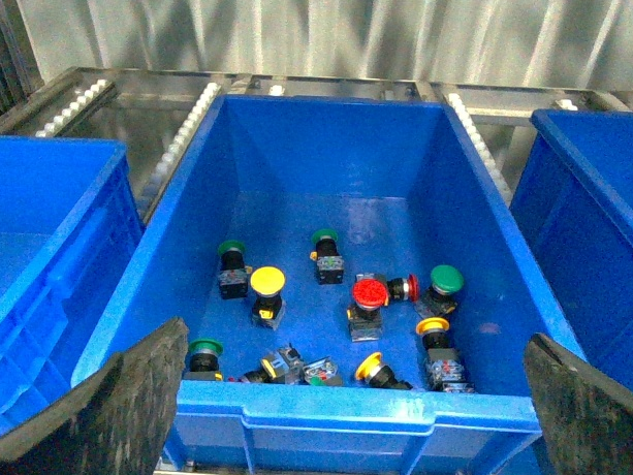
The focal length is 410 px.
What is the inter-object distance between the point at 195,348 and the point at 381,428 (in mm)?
264

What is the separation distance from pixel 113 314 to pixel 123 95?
32.66 inches

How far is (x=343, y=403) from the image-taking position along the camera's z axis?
0.263 meters

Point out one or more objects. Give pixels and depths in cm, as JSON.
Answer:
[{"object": "yellow button", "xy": [267, 280], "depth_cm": 47.2}, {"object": "red button", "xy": [371, 291], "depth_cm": 46.6}]

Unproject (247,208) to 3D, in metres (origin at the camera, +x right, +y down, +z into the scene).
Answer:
(-0.117, -0.049, 0.695)

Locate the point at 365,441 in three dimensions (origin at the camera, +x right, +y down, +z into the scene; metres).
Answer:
(0.034, 0.145, 0.289)

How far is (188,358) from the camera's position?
1.483 feet

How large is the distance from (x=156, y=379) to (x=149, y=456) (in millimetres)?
16

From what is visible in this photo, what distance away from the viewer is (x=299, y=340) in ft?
1.591

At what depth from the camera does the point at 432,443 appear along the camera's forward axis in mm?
295

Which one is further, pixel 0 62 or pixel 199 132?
pixel 0 62

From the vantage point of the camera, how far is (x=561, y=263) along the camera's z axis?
488 millimetres

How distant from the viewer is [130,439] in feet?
0.239

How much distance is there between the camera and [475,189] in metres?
0.467

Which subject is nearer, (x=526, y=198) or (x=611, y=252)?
(x=611, y=252)

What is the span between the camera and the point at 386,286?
0.528 m

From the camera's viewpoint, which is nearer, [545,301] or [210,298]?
[545,301]

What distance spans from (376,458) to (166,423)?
0.283 meters
